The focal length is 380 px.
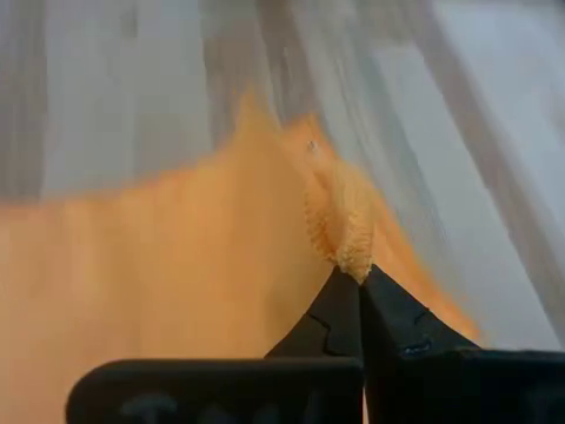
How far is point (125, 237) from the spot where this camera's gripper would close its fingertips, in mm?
137

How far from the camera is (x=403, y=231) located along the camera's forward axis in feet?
0.786

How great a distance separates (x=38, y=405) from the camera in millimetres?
163

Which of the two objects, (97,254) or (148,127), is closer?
(97,254)

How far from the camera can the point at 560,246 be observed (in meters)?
0.254

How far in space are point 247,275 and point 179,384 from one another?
161 millimetres

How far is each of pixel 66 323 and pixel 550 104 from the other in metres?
0.404

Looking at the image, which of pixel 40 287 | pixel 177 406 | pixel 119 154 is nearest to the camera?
pixel 177 406

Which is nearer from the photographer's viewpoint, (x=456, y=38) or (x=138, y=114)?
(x=138, y=114)

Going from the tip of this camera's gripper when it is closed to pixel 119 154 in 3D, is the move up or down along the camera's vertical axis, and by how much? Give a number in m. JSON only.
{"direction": "up", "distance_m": 0.053}

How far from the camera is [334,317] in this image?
0.237 ft

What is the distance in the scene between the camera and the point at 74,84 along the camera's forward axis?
0.259 m

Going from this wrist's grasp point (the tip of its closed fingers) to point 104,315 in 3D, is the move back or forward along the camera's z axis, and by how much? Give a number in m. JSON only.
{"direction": "forward", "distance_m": 0.075}

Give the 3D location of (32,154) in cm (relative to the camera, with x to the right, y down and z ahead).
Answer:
(-14.2, -3.3, 22.8)

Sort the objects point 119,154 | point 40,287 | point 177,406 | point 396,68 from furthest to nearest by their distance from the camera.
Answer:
point 396,68 → point 119,154 → point 40,287 → point 177,406

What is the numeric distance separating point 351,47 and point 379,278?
0.284 meters

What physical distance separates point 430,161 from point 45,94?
10.32 inches

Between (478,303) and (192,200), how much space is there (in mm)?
179

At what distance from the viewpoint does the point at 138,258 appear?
0.198 m

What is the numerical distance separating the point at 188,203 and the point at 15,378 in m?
0.107

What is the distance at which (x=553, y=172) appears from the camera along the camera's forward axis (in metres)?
0.291

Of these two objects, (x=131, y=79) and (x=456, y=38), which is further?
(x=456, y=38)

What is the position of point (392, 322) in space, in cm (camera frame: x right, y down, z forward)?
(2.0, 2.0, 6.9)

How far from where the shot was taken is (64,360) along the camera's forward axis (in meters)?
0.172

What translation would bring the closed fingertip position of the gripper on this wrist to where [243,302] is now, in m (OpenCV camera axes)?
(-0.038, 0.025, 0.082)

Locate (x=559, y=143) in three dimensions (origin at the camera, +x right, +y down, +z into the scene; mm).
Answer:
(239, -60, 309)

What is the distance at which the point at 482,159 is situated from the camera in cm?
28.6
